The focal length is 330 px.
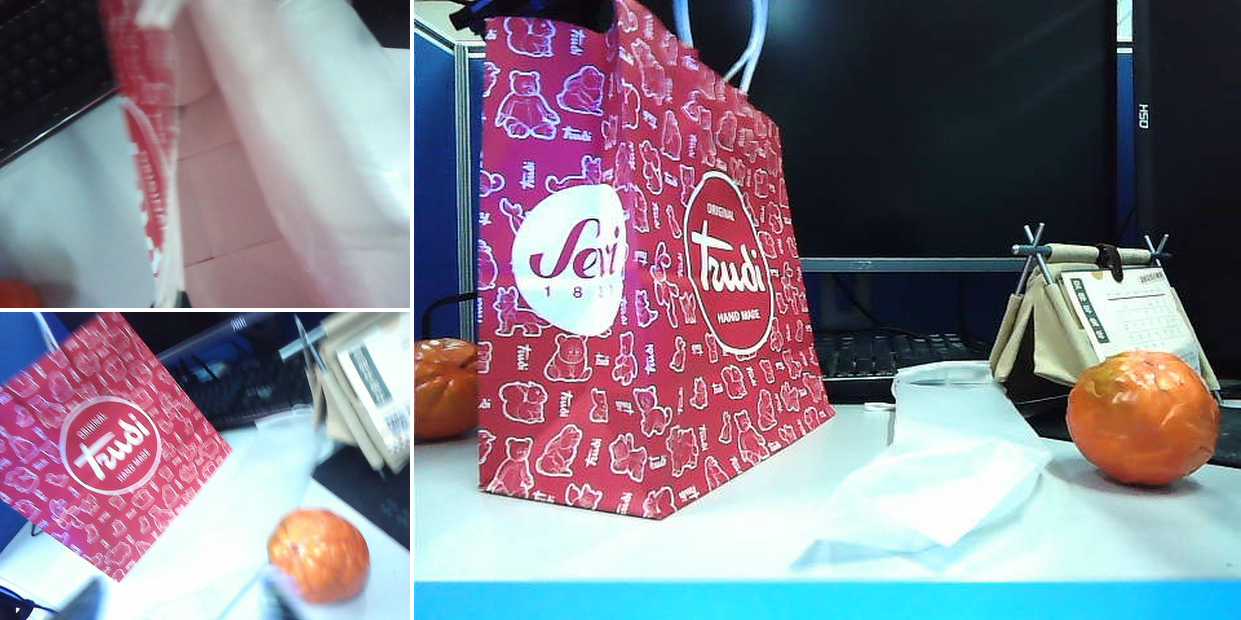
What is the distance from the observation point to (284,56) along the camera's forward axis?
358 mm

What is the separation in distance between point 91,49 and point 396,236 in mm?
344

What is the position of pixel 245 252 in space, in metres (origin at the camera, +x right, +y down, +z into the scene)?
(0.039, 0.093, 0.314)

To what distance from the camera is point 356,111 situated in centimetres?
35.0

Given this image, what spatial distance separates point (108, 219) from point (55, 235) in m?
0.05

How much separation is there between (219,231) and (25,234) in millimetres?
187

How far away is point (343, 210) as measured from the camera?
32.4 cm

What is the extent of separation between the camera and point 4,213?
0.33 meters

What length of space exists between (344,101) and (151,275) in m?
0.26

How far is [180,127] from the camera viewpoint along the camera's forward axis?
341 mm

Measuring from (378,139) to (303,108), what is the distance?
8.1 cm

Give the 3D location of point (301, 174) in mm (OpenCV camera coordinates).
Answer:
(95, 20, 329)

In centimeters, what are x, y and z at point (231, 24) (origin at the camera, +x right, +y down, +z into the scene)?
(2.8, -13.5, 35.4)

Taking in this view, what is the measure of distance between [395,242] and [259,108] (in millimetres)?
182

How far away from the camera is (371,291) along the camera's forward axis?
30.2 centimetres

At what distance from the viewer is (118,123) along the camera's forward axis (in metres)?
0.35

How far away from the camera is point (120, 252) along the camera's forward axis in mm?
319

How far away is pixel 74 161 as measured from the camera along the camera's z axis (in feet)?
1.12
